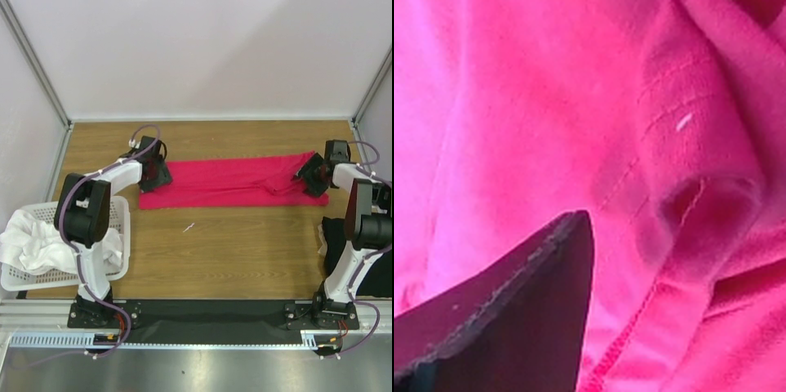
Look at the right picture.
Q1. Pixel (695, 121) to pixel (497, 381), how far in centimetres? A rough figure will do.
A1. 5 cm

Q2. Work out how far pixel (768, 264) is from pixel (500, 237). Use centimetres. A rough figure will do.
A2. 6 cm

Q3. how much deeper in the frame is pixel (638, 229) than pixel (497, 381)
Use centimetres. A rough figure will do.
A3. 5 cm

Q4. pixel (612, 251) further than 30 cm from cam
Return a boolean.
A4. false

